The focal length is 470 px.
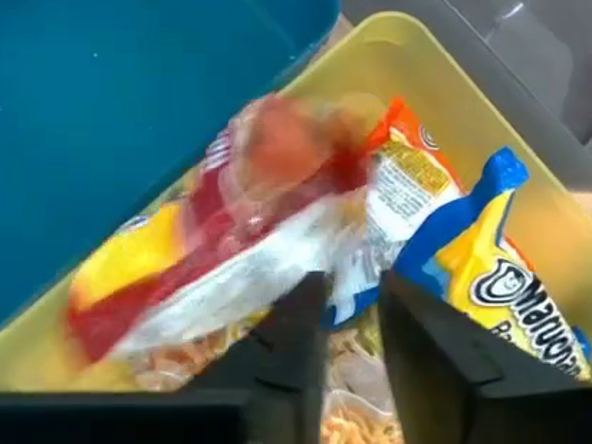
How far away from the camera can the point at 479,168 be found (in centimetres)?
22.6

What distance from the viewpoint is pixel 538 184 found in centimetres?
20.6

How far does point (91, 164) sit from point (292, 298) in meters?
0.205

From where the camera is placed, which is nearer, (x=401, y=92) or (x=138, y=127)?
(x=401, y=92)

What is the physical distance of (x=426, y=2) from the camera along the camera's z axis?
193mm

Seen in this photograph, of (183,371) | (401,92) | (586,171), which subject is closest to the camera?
(183,371)

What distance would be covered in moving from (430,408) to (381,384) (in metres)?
0.073

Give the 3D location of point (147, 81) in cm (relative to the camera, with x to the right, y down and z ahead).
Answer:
(-8.2, -7.8, 26.0)

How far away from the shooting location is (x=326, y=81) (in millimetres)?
208

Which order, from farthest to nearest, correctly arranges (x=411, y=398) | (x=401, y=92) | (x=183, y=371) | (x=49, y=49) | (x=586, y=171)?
(x=49, y=49), (x=401, y=92), (x=586, y=171), (x=183, y=371), (x=411, y=398)

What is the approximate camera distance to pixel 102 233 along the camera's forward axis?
0.253m

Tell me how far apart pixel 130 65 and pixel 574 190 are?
0.237 m

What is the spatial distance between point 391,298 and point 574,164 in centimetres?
15.2

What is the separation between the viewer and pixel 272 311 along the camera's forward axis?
0.084 m

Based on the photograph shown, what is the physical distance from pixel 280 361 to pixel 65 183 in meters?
0.230

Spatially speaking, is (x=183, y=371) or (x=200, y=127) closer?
(x=183, y=371)

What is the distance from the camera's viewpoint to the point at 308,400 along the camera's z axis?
0.068 m

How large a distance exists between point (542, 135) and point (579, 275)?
0.238 feet

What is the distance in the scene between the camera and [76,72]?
0.846ft

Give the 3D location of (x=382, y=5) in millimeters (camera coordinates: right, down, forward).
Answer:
(49, -122, 258)

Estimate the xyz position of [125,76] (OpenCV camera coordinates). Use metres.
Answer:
(-0.093, -0.080, 0.260)

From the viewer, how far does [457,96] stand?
0.208 metres
